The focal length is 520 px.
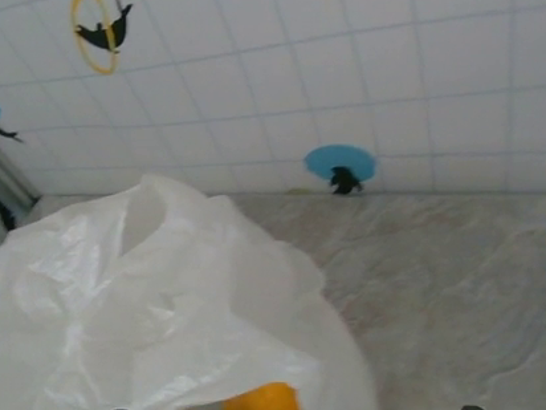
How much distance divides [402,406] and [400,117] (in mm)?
290

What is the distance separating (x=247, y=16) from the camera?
1.716 feet

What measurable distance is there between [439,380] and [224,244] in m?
0.300

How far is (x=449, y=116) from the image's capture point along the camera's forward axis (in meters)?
0.526

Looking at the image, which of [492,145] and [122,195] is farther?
[492,145]

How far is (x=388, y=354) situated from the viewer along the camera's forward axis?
0.463m

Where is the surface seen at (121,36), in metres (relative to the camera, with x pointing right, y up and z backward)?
(-0.168, 0.186, -0.592)

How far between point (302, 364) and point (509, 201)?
1.439 feet

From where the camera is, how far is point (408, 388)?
43.5cm

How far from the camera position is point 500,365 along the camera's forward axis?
1.383 ft

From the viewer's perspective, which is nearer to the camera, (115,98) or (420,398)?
(420,398)

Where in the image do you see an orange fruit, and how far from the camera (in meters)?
(264, 408), 0.397 meters

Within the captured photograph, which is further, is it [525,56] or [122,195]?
[525,56]

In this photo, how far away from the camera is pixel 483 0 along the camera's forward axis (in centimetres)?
43.8

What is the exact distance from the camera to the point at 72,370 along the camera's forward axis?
197mm

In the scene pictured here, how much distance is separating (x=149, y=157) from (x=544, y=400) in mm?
560

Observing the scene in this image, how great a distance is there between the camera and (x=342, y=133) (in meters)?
0.590

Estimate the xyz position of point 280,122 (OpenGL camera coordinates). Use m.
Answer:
(0.009, 0.094, -0.608)
